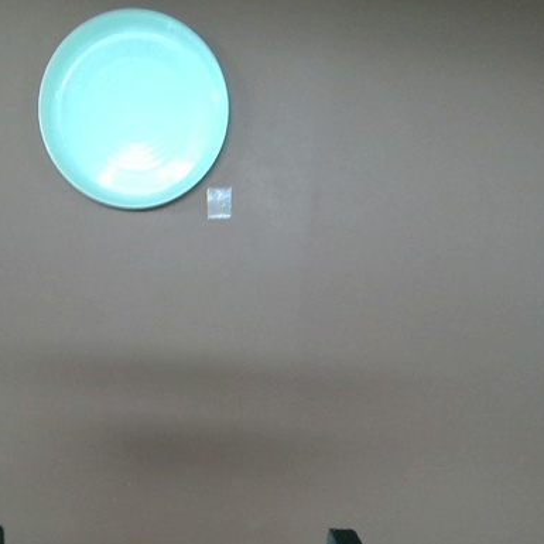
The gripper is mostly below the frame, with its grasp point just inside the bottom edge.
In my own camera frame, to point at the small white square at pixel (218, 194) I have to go up.
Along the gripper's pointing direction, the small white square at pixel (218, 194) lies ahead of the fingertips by 40.1 cm.
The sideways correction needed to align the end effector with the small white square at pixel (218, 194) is 2.6 cm to the right.
